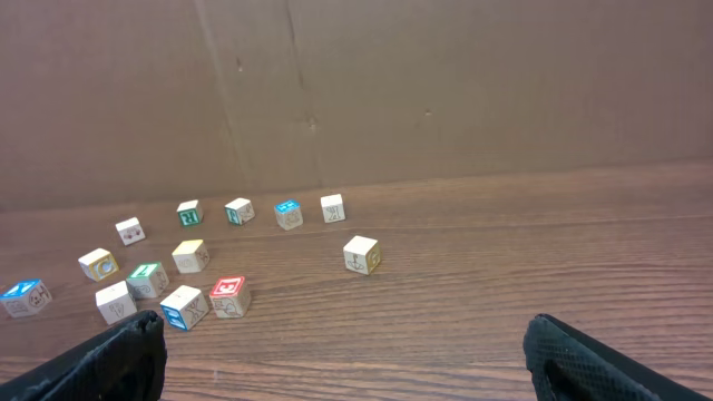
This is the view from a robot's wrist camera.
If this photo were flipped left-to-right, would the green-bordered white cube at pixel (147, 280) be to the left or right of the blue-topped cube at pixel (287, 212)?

right

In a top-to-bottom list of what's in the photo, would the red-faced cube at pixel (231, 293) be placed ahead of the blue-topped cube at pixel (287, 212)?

no

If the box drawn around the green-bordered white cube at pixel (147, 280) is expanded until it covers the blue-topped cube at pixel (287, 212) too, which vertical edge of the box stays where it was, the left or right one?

left

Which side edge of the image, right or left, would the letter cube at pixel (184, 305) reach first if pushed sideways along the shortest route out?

left

